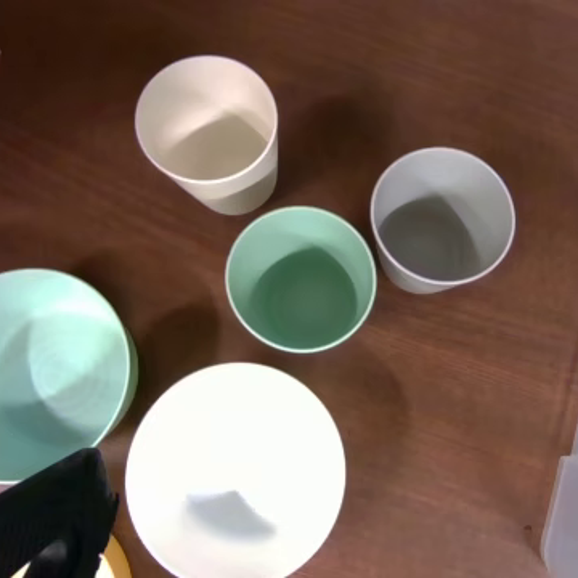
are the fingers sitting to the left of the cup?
No
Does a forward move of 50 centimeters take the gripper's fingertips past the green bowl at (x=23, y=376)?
Yes
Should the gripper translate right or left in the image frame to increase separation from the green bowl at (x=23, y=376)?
Right
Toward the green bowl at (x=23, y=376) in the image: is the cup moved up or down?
Down
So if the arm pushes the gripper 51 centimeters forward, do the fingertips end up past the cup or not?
Yes
